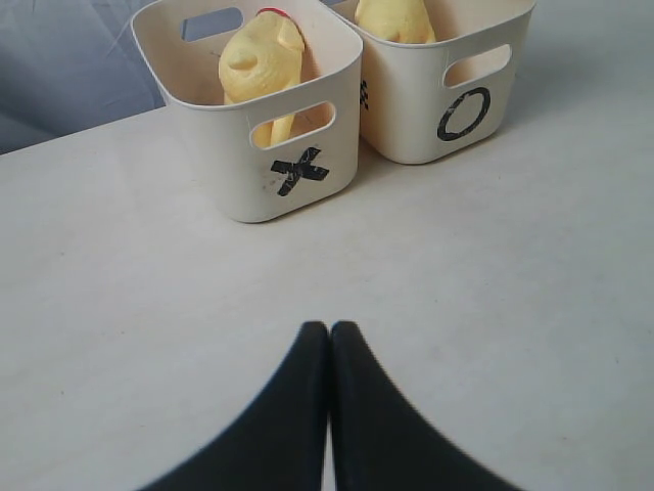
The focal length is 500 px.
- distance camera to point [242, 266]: 463 mm
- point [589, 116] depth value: 581 mm
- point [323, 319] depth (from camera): 418 mm
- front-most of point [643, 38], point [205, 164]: Point [205, 164]
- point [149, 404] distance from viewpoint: 378 mm
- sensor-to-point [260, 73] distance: 492 mm
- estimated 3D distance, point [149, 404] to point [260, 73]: 310 mm
